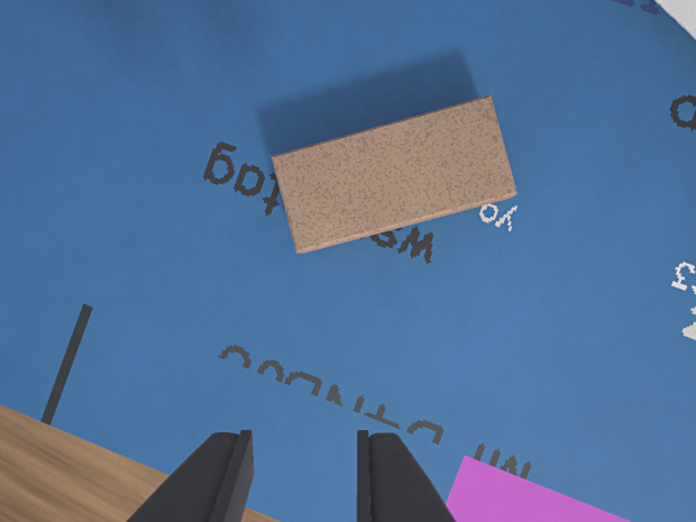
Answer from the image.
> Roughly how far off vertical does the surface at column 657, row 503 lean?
around 90 deg
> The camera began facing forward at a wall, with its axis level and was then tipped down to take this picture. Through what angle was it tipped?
around 84 deg
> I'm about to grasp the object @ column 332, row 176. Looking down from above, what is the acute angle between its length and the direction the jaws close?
around 15 deg
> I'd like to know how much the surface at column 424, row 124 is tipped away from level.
around 0 deg
